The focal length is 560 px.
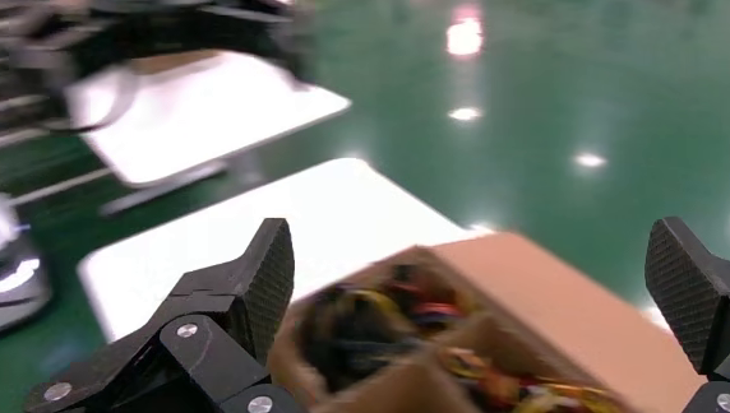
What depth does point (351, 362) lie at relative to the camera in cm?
46.9

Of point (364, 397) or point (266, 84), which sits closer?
point (364, 397)

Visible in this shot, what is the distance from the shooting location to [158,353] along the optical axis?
4.17 inches

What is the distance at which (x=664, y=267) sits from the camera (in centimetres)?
13.0

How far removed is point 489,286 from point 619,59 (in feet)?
9.64

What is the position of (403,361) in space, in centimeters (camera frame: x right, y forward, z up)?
(3.2, 44.8, -12.5)

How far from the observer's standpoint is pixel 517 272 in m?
0.53

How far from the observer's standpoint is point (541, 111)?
2557 mm

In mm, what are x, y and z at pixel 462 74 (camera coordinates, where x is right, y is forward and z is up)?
(536, 2987, 719)

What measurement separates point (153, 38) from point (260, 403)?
0.30 metres

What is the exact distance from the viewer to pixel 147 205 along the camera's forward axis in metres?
2.29

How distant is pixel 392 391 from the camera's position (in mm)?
453

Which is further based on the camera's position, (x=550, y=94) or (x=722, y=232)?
(x=550, y=94)

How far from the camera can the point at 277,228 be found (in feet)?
0.47

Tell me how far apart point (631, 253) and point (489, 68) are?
5.309ft

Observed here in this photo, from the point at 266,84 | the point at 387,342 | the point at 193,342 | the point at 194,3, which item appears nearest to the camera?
the point at 193,342

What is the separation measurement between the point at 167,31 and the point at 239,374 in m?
0.29

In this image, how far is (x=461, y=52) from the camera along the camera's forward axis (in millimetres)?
3241

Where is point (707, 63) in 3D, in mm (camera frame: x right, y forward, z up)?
(1861, 2812, 783)

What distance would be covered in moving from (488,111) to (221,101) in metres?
1.42

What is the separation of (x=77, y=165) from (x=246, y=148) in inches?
58.06

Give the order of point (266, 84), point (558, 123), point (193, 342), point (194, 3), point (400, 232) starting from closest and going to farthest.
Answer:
point (193, 342), point (194, 3), point (400, 232), point (266, 84), point (558, 123)

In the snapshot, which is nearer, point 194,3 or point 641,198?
point 194,3
